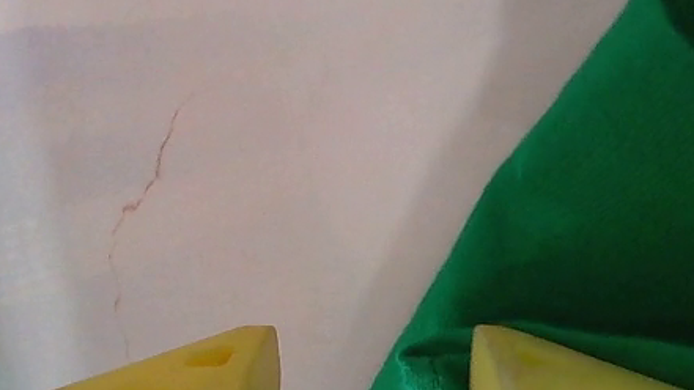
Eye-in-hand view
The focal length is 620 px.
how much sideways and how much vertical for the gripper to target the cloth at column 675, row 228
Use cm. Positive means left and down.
(-3.6, -2.9)
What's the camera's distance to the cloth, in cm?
7.4
